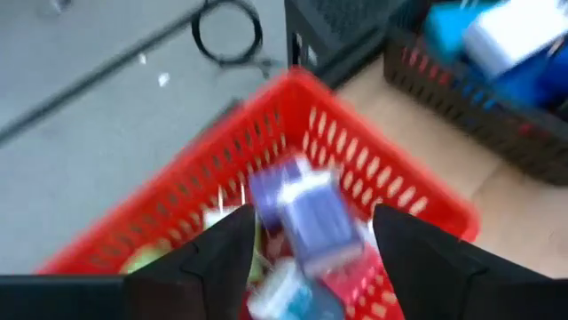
The horizontal and vertical correction to target the red bin located at (x=356, y=169) is 1.1 in right and 0.0 in up.
The approach depth from the fingertips to the red bin located at (x=356, y=169) is about 1.8 in.
